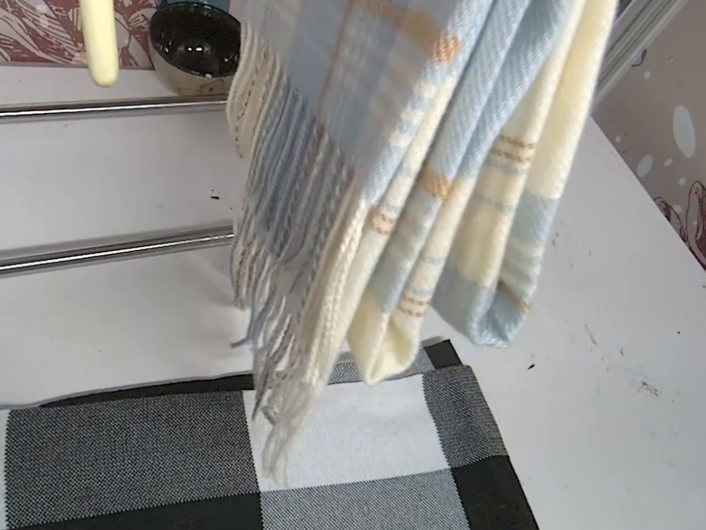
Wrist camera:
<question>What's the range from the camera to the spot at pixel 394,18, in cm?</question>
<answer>22.9 centimetres</answer>
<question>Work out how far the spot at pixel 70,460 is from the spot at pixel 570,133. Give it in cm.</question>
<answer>34.8 centimetres</answer>
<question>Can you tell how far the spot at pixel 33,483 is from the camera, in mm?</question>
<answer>354 millimetres</answer>
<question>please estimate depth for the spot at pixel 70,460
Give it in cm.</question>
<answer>37.1 centimetres</answer>
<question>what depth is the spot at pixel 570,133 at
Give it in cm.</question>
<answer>23.0 centimetres</answer>
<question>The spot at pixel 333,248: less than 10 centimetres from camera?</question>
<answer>no</answer>
